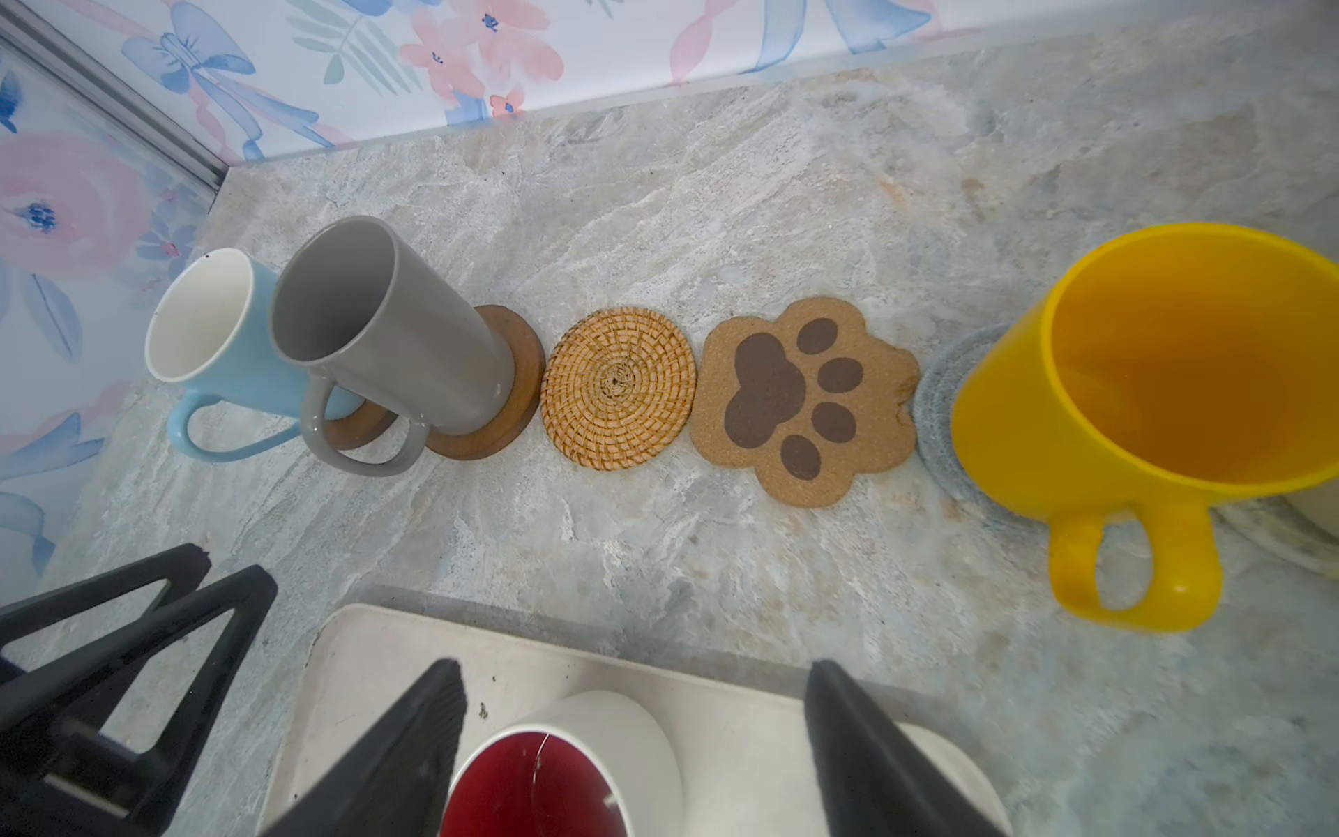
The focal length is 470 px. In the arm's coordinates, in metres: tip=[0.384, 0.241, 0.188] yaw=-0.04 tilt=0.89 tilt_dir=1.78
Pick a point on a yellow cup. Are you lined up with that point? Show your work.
Yellow cup: at (1160, 377)
Where the gripper would land if it went straight down: (724, 645)
Error right in the image ≈ 0.194 m
Error up in the image ≈ 0.099 m
Image right, in the arm's axes = (cos(yaw), sin(yaw)) = (cos(-0.04), sin(-0.04)) = (0.999, -0.040)
Image up, in the arm's axes = (-sin(yaw), cos(yaw)) = (0.040, 0.999)
Move = error right × image right + error up × image up = 0.194 × (0.999, -0.040) + 0.099 × (0.040, 0.999) = (0.198, 0.091) m
Target = tip + move = (0.384, 0.241) + (0.198, 0.091) = (0.582, 0.332) m
Distance to move = √(0.198² + 0.091²) = 0.218 m
Lined up (within 0.02 m)? 0.218 ≥ 0.02, so no
